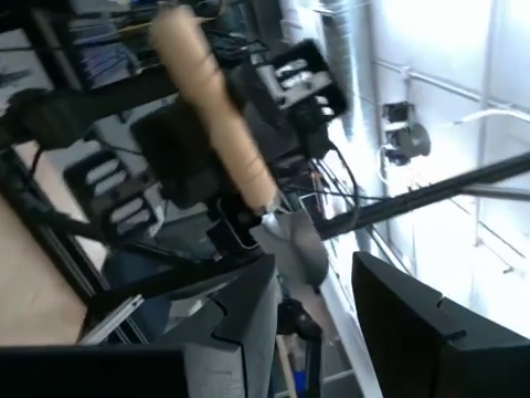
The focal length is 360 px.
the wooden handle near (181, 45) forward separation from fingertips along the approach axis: 2.6 inches
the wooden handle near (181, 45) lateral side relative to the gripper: left
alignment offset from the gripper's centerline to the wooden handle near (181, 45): left by 2.0 inches; up by 2.6 inches
